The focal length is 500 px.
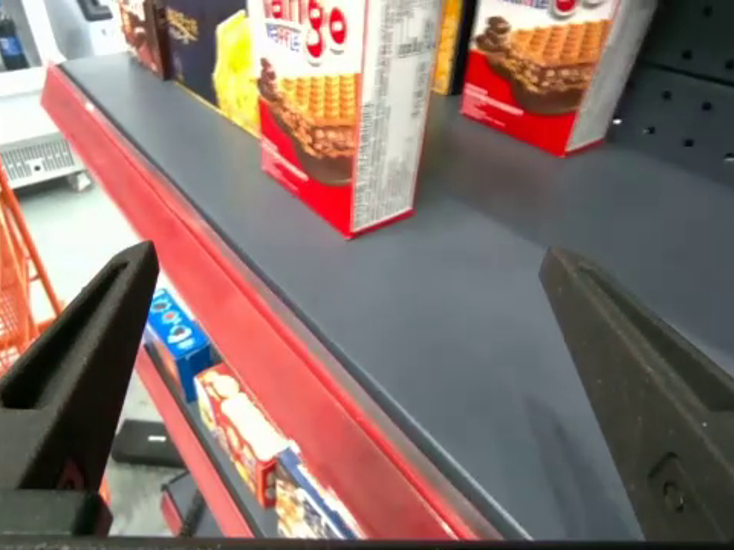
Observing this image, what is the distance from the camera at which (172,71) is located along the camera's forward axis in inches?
17.28

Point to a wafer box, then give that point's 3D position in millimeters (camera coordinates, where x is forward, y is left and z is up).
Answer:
(350,106), at (244, 8, 83)

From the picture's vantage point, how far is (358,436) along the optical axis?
7.82 inches

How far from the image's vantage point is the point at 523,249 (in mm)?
272

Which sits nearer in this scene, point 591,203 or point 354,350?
point 354,350

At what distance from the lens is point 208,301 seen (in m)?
0.277

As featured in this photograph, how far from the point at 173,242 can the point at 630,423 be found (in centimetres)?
26.9

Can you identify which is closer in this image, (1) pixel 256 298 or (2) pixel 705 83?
(1) pixel 256 298

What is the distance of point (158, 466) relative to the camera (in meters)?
1.038

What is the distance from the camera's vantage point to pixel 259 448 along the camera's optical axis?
1.438 feet

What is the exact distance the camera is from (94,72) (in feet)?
1.452

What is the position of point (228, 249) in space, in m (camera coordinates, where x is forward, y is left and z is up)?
(0.270, 0.077, 0.014)

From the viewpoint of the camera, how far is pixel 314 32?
245 mm

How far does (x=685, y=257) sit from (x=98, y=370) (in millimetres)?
288

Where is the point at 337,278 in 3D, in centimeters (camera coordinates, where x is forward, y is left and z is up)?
(24.9, 1.5, -0.2)

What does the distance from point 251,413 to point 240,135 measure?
260 millimetres

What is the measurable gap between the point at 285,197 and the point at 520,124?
20.3cm
